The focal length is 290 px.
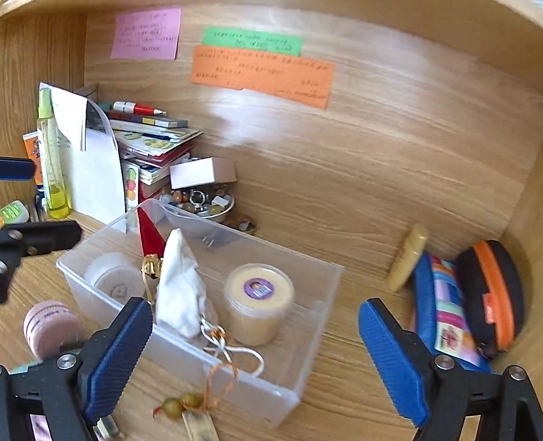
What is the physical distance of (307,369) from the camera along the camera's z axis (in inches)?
7.60

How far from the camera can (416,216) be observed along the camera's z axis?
38.5 centimetres

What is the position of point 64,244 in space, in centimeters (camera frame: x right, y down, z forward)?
(-12.0, 1.4, 13.6)

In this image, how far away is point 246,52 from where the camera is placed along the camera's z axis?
351 mm

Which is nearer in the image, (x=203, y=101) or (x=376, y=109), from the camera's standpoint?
(x=376, y=109)

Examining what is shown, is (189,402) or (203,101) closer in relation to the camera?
(189,402)

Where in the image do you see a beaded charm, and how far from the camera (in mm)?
(188, 416), 199 mm

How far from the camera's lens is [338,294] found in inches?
14.91

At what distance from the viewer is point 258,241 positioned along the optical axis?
32.2 centimetres

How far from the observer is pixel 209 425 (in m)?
0.194

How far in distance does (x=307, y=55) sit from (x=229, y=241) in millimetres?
259

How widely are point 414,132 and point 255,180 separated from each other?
0.245 metres

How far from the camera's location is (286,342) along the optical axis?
11.66 inches

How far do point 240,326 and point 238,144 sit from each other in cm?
27.2

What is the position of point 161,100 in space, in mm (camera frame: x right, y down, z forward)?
(-180, -201, 425)

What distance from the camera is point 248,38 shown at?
1.113 feet

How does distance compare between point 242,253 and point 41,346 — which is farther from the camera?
point 242,253

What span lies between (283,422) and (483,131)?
414mm
